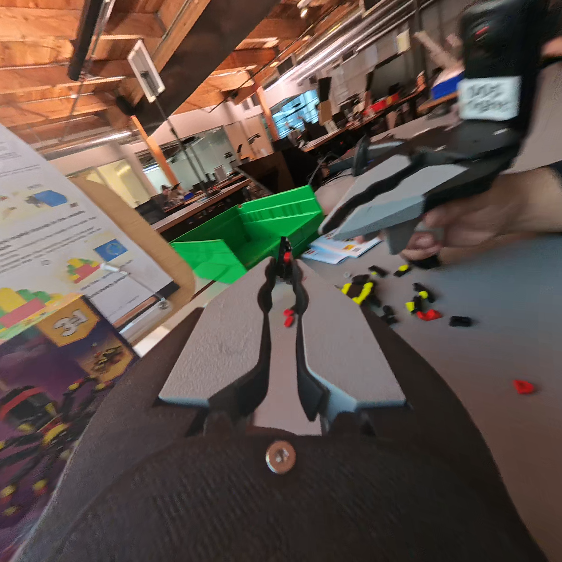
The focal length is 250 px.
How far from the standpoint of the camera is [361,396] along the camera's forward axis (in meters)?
0.064

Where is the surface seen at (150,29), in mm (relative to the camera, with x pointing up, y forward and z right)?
(4047, 4049, -2092)

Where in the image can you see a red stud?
(286, 256)

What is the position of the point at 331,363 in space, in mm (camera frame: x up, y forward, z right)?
(-24, 73, 15)

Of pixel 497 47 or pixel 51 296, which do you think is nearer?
pixel 497 47

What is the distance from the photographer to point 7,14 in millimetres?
2980

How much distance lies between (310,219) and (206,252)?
0.199m

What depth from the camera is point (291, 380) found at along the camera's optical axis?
0.743ft

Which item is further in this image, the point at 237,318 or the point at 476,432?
the point at 237,318

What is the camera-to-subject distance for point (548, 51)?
1.140 metres

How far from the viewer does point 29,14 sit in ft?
10.164

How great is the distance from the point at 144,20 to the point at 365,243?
588.4cm

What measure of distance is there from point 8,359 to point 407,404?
26.1 centimetres

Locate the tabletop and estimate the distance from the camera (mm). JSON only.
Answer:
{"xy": [500, 324], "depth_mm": 190}

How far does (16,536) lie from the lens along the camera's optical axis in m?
0.184

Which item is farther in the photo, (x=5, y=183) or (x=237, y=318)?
(x=5, y=183)

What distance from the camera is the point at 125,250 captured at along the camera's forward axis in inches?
13.56

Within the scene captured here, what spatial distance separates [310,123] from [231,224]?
12.417 feet

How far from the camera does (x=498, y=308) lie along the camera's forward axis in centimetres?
20.2
